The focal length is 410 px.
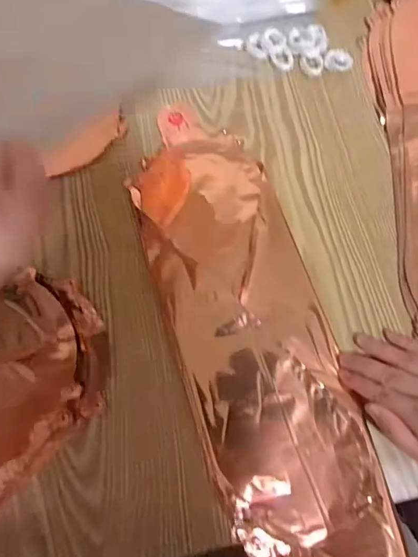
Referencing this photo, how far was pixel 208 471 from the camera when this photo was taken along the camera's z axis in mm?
352

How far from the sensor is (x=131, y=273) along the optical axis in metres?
0.390

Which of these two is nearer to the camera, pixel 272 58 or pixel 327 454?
pixel 327 454

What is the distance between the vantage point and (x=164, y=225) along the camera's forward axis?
0.394 m

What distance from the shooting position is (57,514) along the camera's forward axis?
35.3 centimetres

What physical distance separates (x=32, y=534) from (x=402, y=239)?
40.8 centimetres

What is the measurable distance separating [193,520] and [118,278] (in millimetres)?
214

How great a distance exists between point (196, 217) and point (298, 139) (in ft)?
0.440

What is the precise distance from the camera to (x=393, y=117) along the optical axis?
40.8 cm

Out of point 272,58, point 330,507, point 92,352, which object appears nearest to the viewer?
point 330,507

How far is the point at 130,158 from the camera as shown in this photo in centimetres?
41.4

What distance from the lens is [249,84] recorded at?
42.9 cm

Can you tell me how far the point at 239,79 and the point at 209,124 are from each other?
0.204ft

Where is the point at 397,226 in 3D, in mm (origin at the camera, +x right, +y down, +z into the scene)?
(182, -51, 386)

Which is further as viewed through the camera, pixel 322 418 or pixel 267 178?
pixel 267 178

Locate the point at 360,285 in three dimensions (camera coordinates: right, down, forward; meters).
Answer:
(0.141, 0.006, 0.378)

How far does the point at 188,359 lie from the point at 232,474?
0.330 feet

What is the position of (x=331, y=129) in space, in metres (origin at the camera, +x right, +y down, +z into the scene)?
(0.126, -0.154, 0.413)

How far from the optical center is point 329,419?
13.70 inches

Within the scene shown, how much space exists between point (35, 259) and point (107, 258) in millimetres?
68

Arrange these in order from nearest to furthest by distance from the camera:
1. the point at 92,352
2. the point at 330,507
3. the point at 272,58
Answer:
the point at 330,507 → the point at 92,352 → the point at 272,58

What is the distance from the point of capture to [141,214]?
0.400 metres

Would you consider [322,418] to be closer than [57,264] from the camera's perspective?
Yes
